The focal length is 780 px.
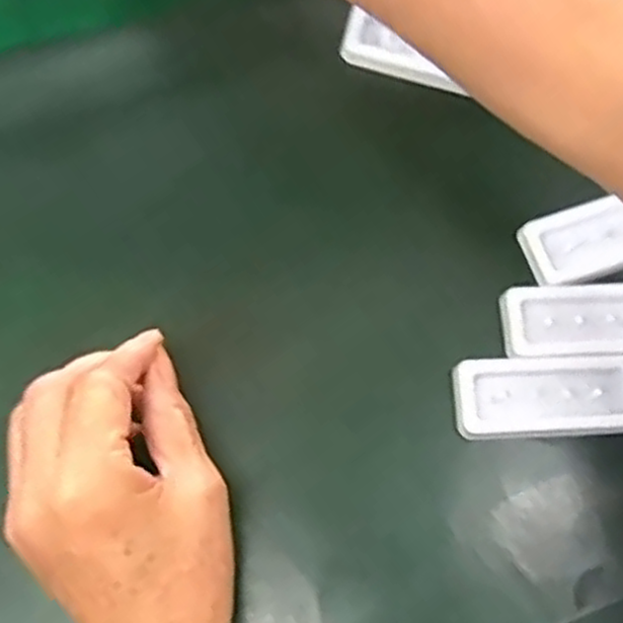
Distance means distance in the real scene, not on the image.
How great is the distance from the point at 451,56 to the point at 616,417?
0.182 metres

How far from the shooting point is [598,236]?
374mm

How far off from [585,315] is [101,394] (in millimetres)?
227

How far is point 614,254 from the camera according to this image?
0.372 m

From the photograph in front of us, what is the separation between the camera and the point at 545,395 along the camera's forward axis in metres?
0.359

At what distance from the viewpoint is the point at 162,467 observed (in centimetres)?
29.9

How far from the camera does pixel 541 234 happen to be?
38.0 centimetres

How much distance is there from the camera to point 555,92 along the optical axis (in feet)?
0.985

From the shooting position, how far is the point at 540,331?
1.208 feet

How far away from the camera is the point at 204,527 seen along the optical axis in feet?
0.949

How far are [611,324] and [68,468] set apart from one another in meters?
0.252

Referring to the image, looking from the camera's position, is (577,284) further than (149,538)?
Yes

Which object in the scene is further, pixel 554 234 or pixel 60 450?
pixel 554 234

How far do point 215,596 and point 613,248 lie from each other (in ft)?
0.798

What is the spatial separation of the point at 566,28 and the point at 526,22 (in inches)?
0.71

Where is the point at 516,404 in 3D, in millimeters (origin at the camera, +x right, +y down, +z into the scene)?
(96, 44, 357)

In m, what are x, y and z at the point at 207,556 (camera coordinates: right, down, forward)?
(-0.037, 0.089, 0.286)

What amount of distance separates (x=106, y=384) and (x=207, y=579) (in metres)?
0.079

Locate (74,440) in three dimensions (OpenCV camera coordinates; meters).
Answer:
(-0.080, 0.044, 0.274)

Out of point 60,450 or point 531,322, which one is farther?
point 531,322

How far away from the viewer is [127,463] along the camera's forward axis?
0.278 metres
